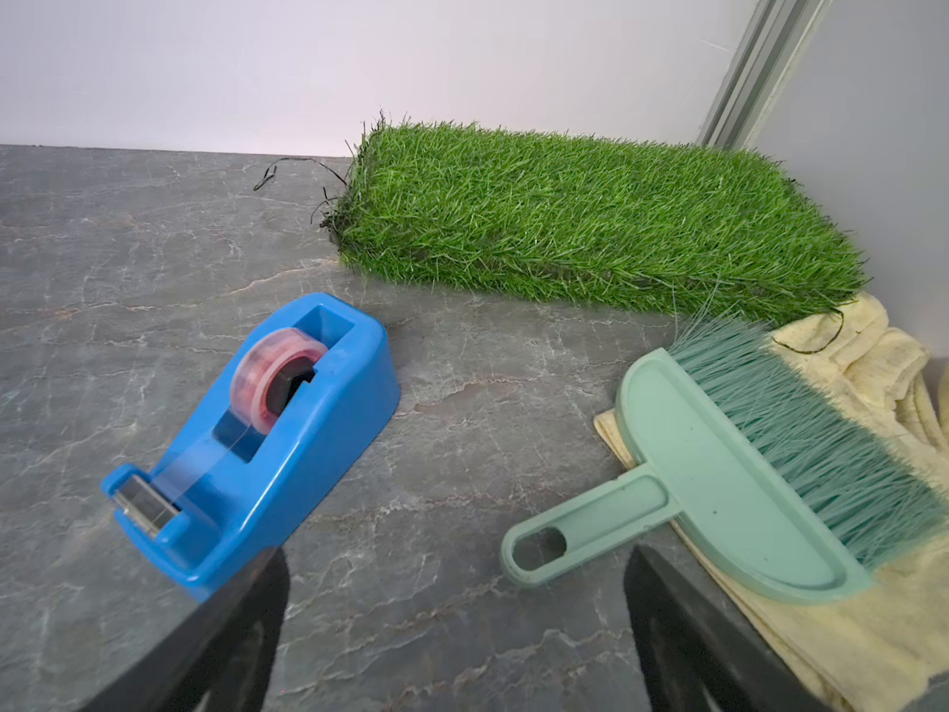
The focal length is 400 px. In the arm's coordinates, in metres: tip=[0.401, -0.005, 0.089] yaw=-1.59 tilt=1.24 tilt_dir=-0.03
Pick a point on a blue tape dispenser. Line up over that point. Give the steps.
Blue tape dispenser: pixel (302, 399)
Spot straight below the gripper: (448, 643)
Offset right in the picture ~ -0.060 m
Offset up in the picture ~ 0.067 m
Picture right, in the arm's axes = (cos(yaw), sin(yaw)) = (cos(-1.59), sin(-1.59)) = (-0.019, -1.000)
Picture up, in the arm's axes = (-sin(yaw), cos(yaw)) = (1.000, -0.019)
Move = offset right * picture right + offset up * picture up = -0.060 * (-0.019, -1.000) + 0.067 * (1.000, -0.019) = (0.068, 0.059) m
New position = tip + move = (0.401, -0.005) + (0.068, 0.059) = (0.469, 0.054) m
Length of the move = sqrt(0.068**2 + 0.059**2) = 0.090 m
Lined up to begin with (within 0.02 m)? 0.090 >= 0.02, so no
